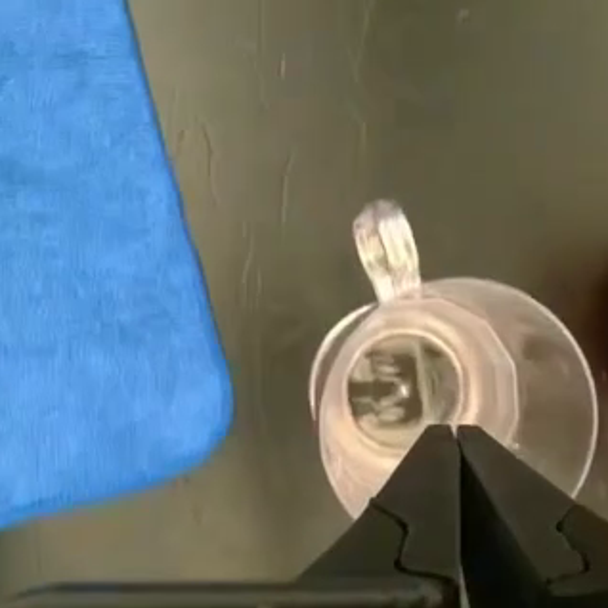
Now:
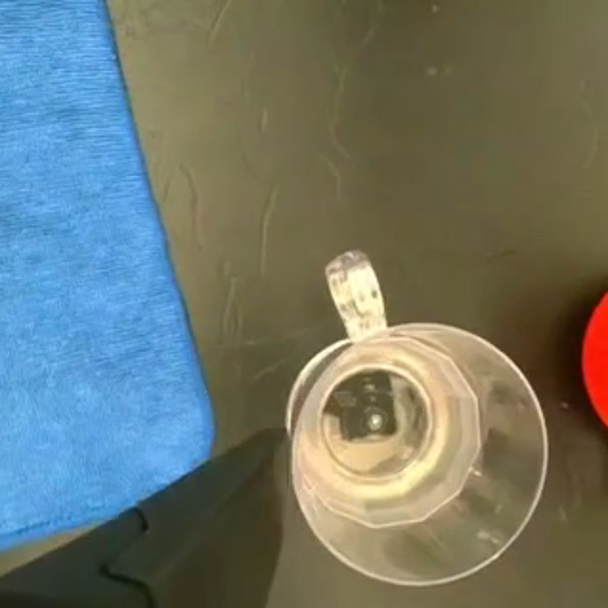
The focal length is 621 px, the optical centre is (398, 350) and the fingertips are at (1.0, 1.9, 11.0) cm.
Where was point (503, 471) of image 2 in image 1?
[545, 438]
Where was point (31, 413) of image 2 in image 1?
[41, 381]
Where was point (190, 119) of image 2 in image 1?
[203, 73]
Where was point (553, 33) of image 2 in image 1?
out of view
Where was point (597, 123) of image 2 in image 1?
out of view
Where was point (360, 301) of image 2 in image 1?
[392, 253]
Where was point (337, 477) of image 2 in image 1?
[364, 449]
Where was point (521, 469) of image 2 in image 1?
[565, 435]
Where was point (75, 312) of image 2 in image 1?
[85, 274]
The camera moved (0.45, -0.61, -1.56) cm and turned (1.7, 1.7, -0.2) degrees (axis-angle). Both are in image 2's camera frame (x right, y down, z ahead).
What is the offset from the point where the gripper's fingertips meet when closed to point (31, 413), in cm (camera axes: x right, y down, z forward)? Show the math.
In image 1: (41, 381)
Lens distortion: small, but the parallax is too slight for a reliable depth
Estimated depth ≈ 21.8 cm
Right of the camera = (x - centre x) · depth / focal length = (31 - 398) · 21.8 / 621 = -12.9 cm
Down from the camera = (y - centre y) · depth / focal length = (413 - 350) · 21.8 / 621 = 2.2 cm
Offset = (right, down, depth) - fingertips = (-12.9, 2.2, 21.8) - (1.0, 1.9, 11.0) = (-13.9, 0.3, 10.8) cm
Between the fingers? no
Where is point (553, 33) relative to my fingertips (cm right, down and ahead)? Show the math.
In image 1: out of view, so can't triangulate
Estimated depth ≈ 26.9 cm
Right of the camera ≈ 6.8 cm
Down from the camera ≈ -13.9 cm
Offset = (right, down, depth) - fingertips = (6.8, -13.9, 26.9) - (1.0, 1.9, 11.0) = (5.8, -15.8, 15.9) cm
Between the fingers? no
